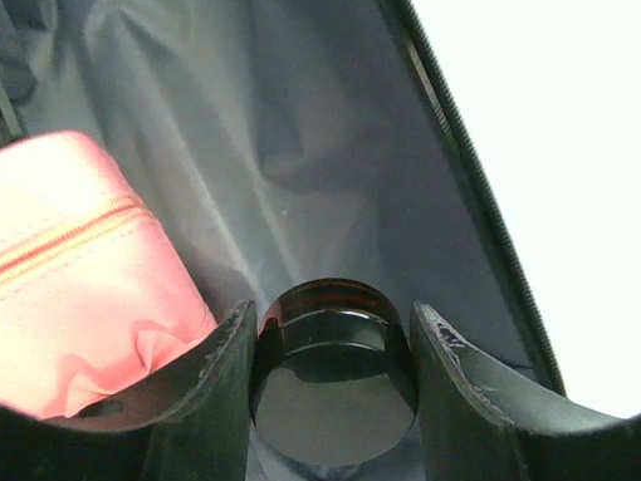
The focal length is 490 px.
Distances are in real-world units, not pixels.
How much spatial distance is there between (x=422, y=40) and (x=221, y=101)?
0.478ft

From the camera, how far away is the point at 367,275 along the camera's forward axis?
0.975 feet

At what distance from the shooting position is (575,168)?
29.3 centimetres

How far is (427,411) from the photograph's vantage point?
0.114m

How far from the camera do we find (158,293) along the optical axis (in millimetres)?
211

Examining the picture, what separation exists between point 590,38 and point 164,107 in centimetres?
25.2

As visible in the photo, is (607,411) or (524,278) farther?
(607,411)

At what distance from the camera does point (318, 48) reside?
0.813 ft

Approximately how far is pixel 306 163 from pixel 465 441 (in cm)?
22.8

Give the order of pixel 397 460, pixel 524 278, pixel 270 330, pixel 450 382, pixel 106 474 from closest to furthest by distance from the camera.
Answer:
pixel 106 474
pixel 450 382
pixel 270 330
pixel 524 278
pixel 397 460

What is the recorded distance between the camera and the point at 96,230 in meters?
0.202

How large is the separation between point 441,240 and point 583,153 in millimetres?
130

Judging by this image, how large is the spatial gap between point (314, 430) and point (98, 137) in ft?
0.787

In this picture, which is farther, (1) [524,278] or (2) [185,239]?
(2) [185,239]

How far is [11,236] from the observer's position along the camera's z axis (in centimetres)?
18.8

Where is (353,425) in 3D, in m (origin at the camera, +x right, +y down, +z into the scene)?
(0.009, 0.049, 0.130)

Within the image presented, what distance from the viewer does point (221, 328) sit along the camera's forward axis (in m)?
0.123

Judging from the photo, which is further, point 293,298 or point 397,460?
point 397,460

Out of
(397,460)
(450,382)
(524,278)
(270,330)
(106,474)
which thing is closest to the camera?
(106,474)

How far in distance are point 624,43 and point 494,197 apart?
0.580 ft

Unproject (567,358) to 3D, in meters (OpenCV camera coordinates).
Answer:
(0.160, 0.077, 0.307)

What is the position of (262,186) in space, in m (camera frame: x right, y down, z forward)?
(-0.035, -0.032, 0.300)

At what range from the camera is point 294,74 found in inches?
10.61
